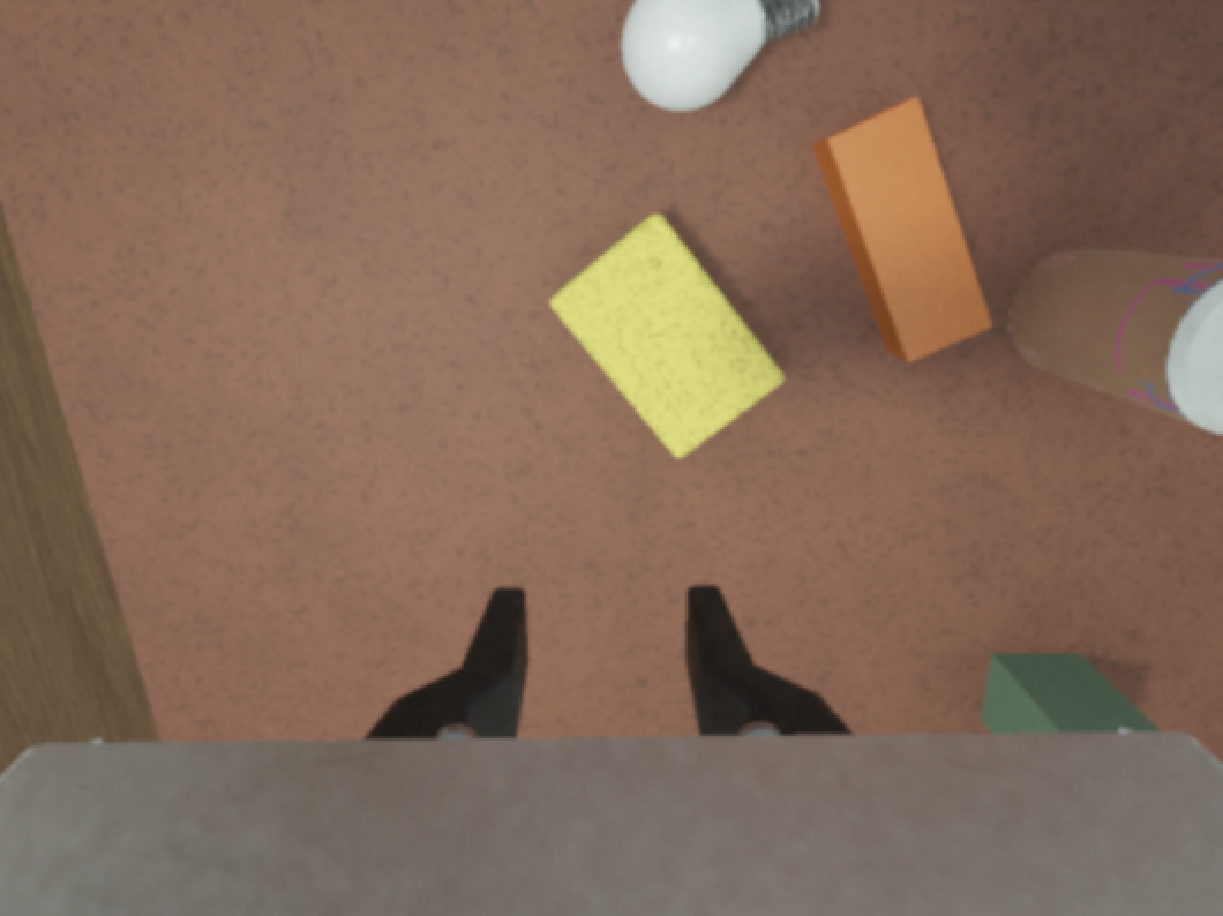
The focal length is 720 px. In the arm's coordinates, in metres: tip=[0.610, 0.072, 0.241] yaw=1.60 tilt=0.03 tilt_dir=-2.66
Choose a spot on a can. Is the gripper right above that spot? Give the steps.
Can: at (1182, 333)
Spot straight below the gripper: (610, 360)
Error right in the image: about 0.216 m
Error up in the image: about 0.028 m
Image right, in the arm's axes = (cos(yaw), sin(yaw)) = (cos(1.60), sin(1.60)) = (-0.029, 1.000)
Image up, in the arm's axes = (-sin(yaw), cos(yaw)) = (-1.000, -0.029)
Move = error right * image right + error up * image up = 0.216 * (-0.029, 1.000) + 0.028 * (-1.000, -0.029) = (-0.034, 0.215) m
Goal = tip + move = (0.610, 0.072) + (-0.034, 0.215) = (0.576, 0.287) m
Distance to move = sqrt((-0.034)^2 + 0.215^2) = 0.218 m
Lined up (within 0.02 m)? 0.218 >= 0.02, so no
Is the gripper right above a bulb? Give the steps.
Bulb: at (709, 33)
Spot straight below the gripper: (610, 360)
Error right in the image: about 0.043 m
Error up in the image: about 0.146 m
Image right, in the arm's axes = (cos(yaw), sin(yaw)) = (cos(1.60), sin(1.60)) = (-0.029, 1.000)
Image up, in the arm's axes = (-sin(yaw), cos(yaw)) = (-1.000, -0.029)
Move = error right * image right + error up * image up = 0.043 * (-0.029, 1.000) + 0.146 * (-1.000, -0.029) = (-0.147, 0.039) m
Goal = tip + move = (0.610, 0.072) + (-0.147, 0.039) = (0.463, 0.111) m
Distance to move = sqrt((-0.147)^2 + 0.039^2) = 0.152 m
Lined up (within 0.02 m)? 0.152 >= 0.02, so no
